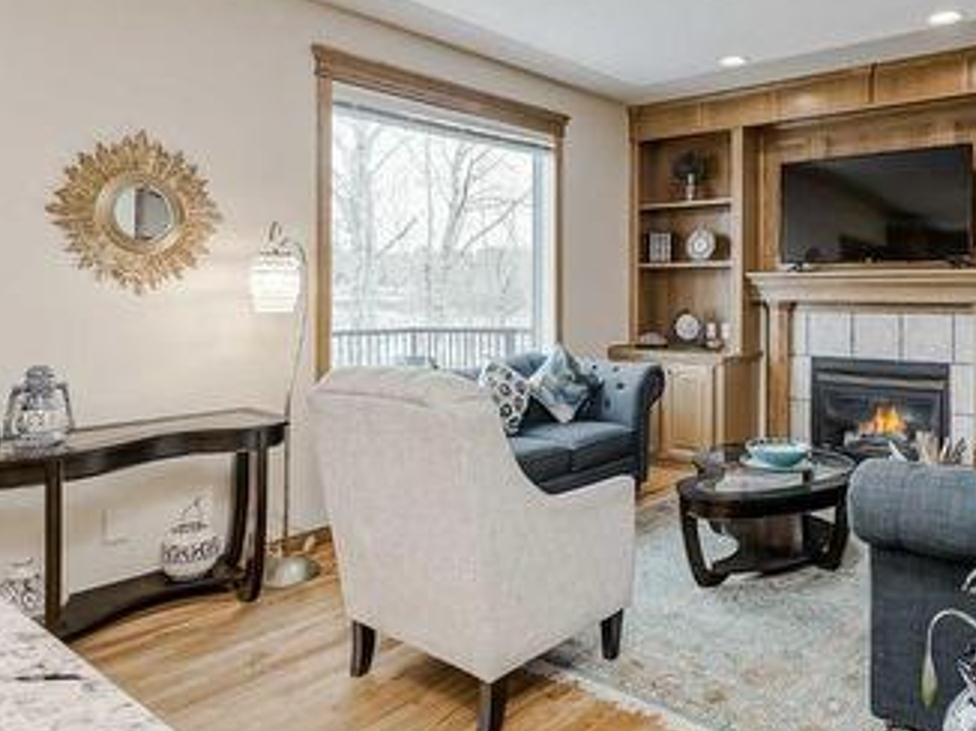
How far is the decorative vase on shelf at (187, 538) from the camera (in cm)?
313.5
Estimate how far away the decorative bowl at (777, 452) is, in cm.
335.7
